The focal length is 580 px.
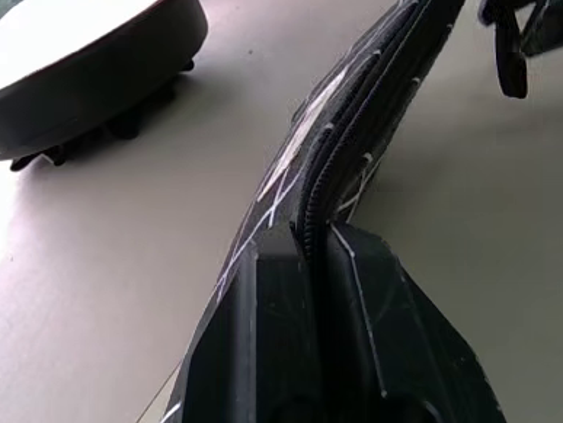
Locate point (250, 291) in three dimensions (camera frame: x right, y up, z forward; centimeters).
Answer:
(-0.4, -1.0, 7.2)

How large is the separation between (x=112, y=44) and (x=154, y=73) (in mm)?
33

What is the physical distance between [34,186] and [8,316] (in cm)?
13.1

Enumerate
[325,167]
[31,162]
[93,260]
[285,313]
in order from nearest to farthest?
[285,313] < [325,167] < [93,260] < [31,162]

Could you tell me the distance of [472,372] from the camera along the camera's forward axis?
65mm

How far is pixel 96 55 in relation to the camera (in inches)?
13.19

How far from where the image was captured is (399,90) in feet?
0.411

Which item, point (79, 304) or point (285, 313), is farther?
point (79, 304)

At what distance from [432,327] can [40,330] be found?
237 millimetres

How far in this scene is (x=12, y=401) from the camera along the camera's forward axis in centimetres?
23.2

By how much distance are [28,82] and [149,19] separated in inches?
3.22

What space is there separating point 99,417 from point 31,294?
0.346ft

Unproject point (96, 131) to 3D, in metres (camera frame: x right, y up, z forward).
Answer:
(-0.136, 0.059, 0.421)

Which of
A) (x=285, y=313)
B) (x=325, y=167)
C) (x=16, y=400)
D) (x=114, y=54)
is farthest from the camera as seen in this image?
(x=114, y=54)

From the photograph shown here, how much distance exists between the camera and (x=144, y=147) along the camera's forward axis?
37.2 centimetres

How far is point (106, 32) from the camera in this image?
1.106ft

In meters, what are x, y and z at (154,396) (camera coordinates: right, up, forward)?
(-0.046, -0.068, 0.209)

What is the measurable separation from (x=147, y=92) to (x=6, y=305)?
6.08 inches

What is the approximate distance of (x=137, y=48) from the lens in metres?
0.349

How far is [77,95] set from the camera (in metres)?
0.339

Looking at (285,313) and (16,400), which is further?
(16,400)

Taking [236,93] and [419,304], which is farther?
[236,93]

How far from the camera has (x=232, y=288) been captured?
2.97 inches
